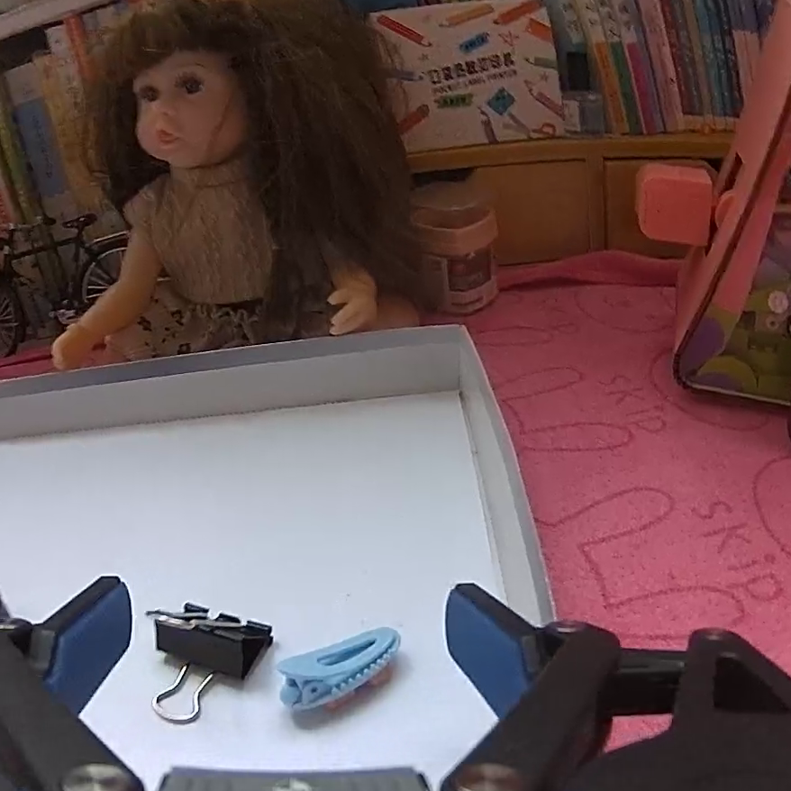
[request] Let me know the length of the blue hair clip at pixel 340,668. I need it in centimetres.
[reply] 3.7 centimetres
[request] Work out how far the black binder clip at pixel 215,640 is from the camera's viewpoint. I need it in centimetres.
[reply] 19.8 centimetres
[request] Where along the depth axis is the blue hair clip at pixel 340,668, counting from the camera? I need it in centimetres.
[reply] 18.3 centimetres
